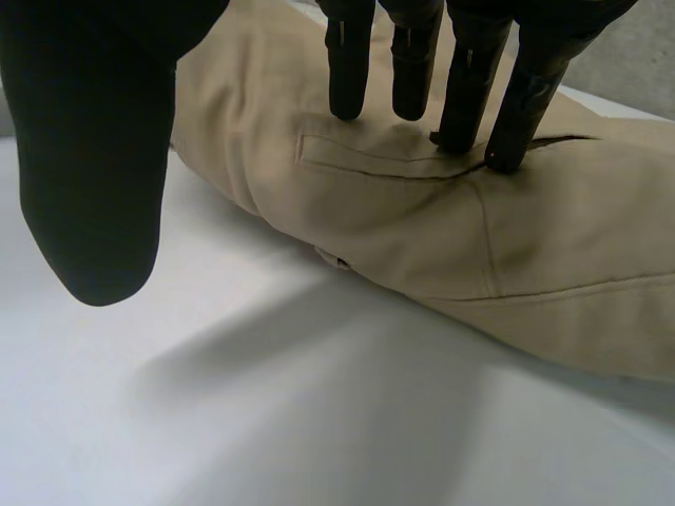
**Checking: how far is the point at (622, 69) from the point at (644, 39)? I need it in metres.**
Roughly 0.037 m in a straight line.

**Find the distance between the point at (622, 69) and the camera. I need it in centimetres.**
Maybe 53.8 cm.

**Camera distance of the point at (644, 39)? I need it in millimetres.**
513 mm from the camera.

